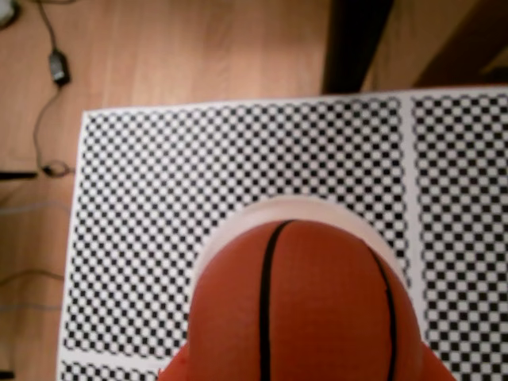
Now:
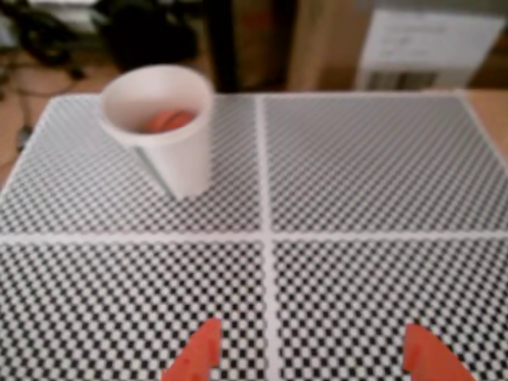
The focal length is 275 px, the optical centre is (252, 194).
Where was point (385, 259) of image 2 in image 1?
out of view
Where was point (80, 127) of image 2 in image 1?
[163, 206]
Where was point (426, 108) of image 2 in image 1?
out of view
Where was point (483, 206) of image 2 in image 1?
out of view
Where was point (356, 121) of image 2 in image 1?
out of view
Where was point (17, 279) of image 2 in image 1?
out of view
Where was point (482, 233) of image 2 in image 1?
out of view
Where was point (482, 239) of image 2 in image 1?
out of view
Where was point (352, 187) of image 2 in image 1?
out of view
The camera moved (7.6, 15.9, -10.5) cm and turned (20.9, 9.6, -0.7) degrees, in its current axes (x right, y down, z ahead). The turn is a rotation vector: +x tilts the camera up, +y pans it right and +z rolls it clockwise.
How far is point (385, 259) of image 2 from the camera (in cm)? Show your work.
Match in image 1: out of view, so can't triangulate
Estimated depth: about 23.6 cm
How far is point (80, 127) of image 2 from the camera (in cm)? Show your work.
Match in image 1: (163, 206)
Lens distortion: small
Corrected for the turn = (163, 206) rotated by (-20.9, -9.6, 0.7) degrees = (96, 317)
Parallax in y = 317 - 127 = 190 px
Pixels from centre = 317 - 194 = 123 px
Depth = (focal length * move down - pixels from centre * move ahead) / parallax = (275 * 15.9 - 123 * (-10.5)) / 190 = (4372.5 - (-1291.5)) / 190 = 5664 / 190 = 29.8 cm
